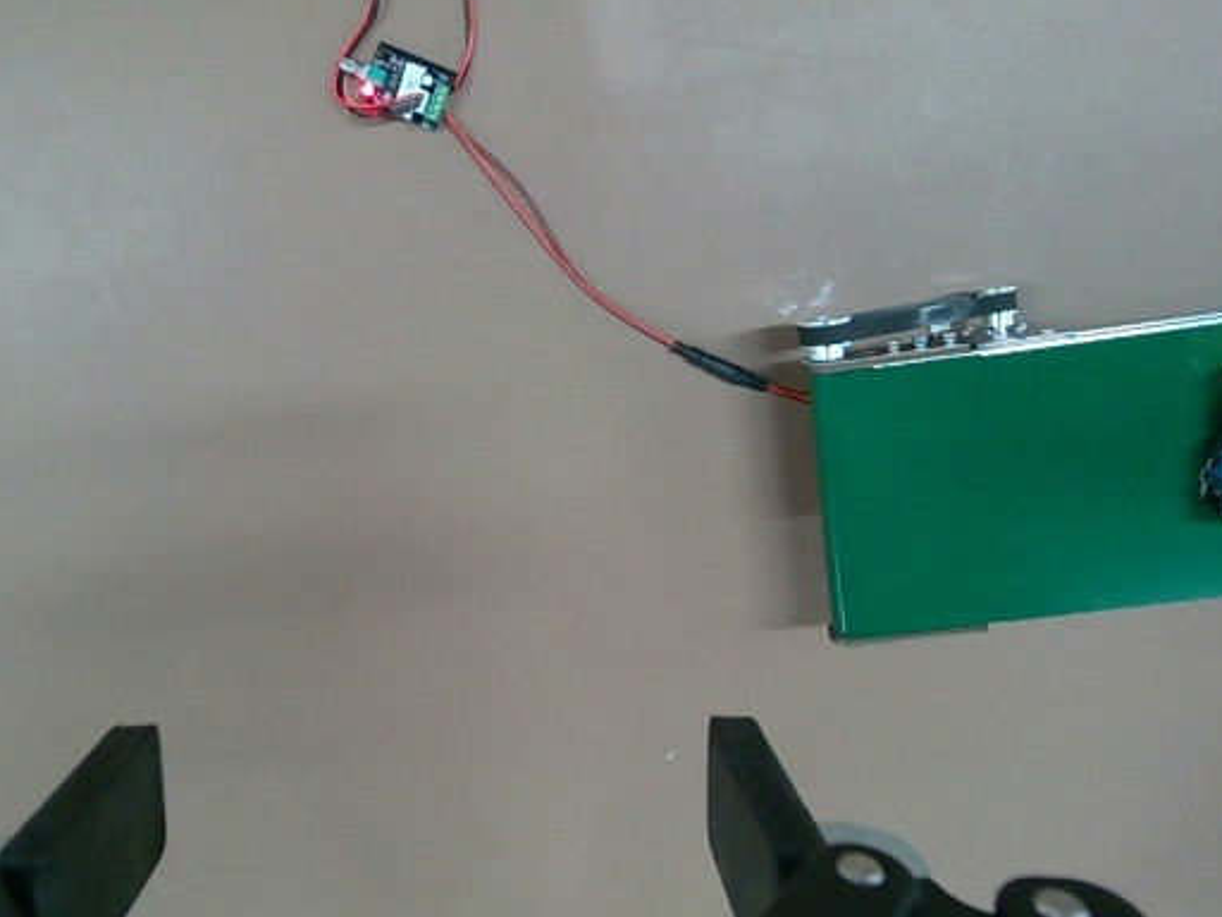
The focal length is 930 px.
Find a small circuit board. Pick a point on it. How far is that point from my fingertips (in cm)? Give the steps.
Where the fingertips would meet: at (441, 742), depth ≈ 16.4 cm
Small circuit board: at (399, 72), depth ≈ 52.9 cm
Ahead = object depth - fingertip depth = 52.9 - 16.4 = 36.5 cm
Right of the fingertips ≈ -4.7 cm
Down from the fingertips ≈ -24.5 cm
Straight-line distance = sqrt(ahead^2 + right^2 + down^2) = sqrt(36.5^2 + (-4.7)^2 + (-24.5)^2) = 44.2 cm
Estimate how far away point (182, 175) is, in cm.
55.6
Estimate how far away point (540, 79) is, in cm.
53.1
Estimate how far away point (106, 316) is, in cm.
57.5
